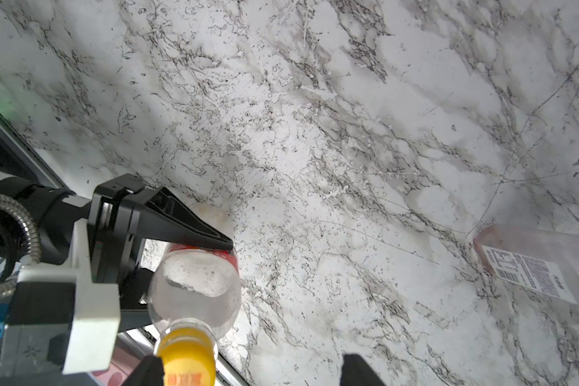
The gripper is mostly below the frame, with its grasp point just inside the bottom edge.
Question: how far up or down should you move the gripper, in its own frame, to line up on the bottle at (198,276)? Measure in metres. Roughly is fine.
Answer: The up/down offset of the bottle at (198,276) from the tool axis, in the gripper frame, is 0.04 metres down.

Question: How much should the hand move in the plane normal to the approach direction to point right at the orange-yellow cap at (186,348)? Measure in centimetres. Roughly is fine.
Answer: The gripper should go 3 centimetres left and 3 centimetres down.

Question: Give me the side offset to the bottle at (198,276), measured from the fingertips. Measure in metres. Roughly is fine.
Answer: I'd say 0.04 metres left.

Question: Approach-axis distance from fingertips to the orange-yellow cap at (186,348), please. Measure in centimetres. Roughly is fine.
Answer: 4 centimetres from the fingertips.

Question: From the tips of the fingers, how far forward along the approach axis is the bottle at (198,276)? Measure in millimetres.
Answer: I'd say 100 millimetres.

